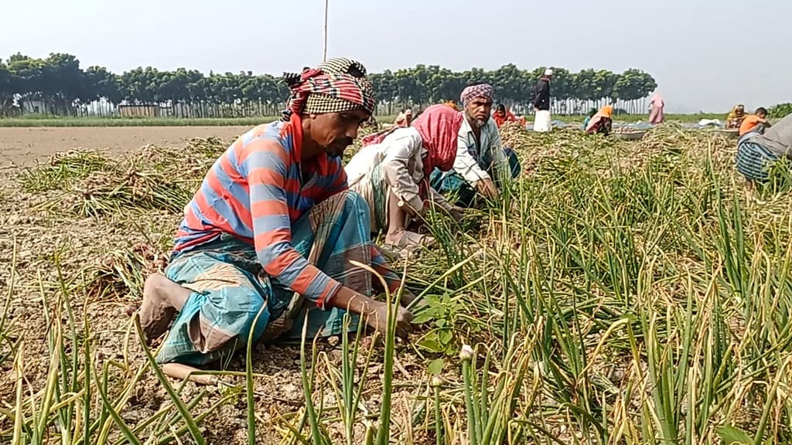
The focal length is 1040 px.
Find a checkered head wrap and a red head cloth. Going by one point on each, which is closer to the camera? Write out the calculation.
Checkered head wrap: pixel (330, 89), depth ≈ 309.3 cm
Red head cloth: pixel (438, 136), depth ≈ 489.1 cm
Comparison: 309.3 < 489.1
Closer: checkered head wrap
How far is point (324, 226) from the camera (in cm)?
332.6
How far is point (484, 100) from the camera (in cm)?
500.8
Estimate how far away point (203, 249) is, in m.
3.244
